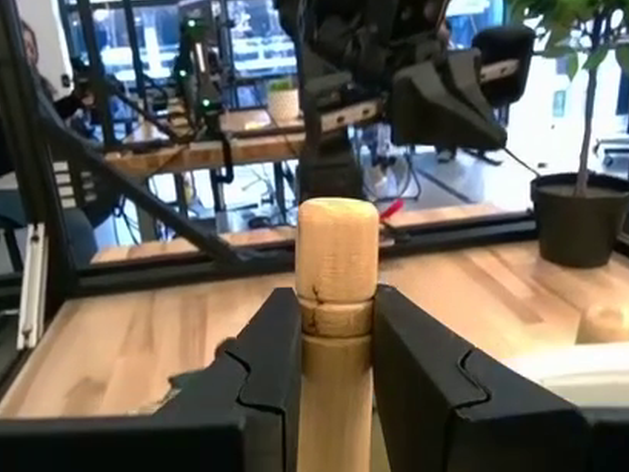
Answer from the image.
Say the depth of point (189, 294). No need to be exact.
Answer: 63 cm.
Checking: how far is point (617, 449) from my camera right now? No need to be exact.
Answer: 4 cm.
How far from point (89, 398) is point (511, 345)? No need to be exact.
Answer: 40 cm.
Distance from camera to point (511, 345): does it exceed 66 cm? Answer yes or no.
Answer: No.
